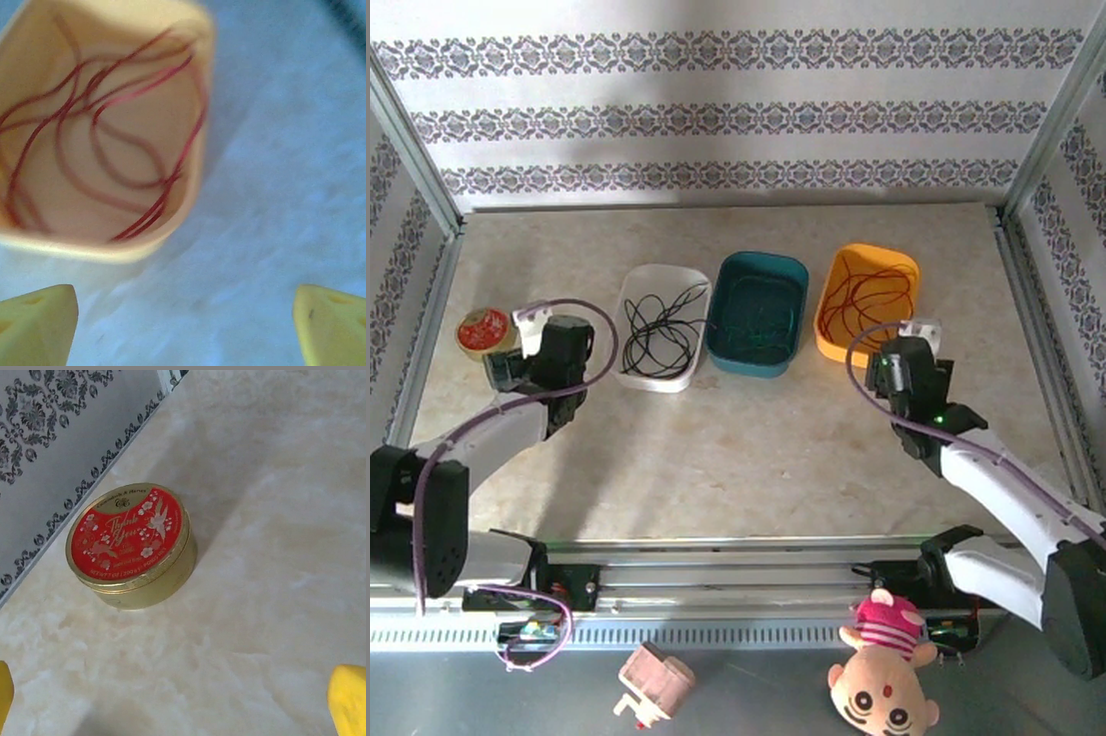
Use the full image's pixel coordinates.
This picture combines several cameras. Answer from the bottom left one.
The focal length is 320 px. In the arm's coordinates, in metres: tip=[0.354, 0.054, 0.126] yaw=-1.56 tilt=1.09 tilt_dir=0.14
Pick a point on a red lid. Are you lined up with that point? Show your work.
Red lid: at (129, 541)
Spot straight below the gripper: (213, 733)
Offset right in the image ≈ -0.048 m
Offset up in the image ≈ 0.122 m
Image right, in the arm's axes = (cos(yaw), sin(yaw)) = (cos(-1.56), sin(-1.56)) = (0.011, -1.000)
Image up, in the arm's axes = (-sin(yaw), cos(yaw)) = (1.000, 0.011)
Move = offset right × image right + offset up × image up = -0.048 × (0.011, -1.000) + 0.122 × (1.000, 0.011) = (0.121, 0.049) m
Target = tip + move = (0.354, 0.054) + (0.121, 0.049) = (0.475, 0.103) m
Distance to move = √(0.121² + 0.049²) = 0.131 m
Lined up (within 0.02 m)? 0.131 ≥ 0.02, so no
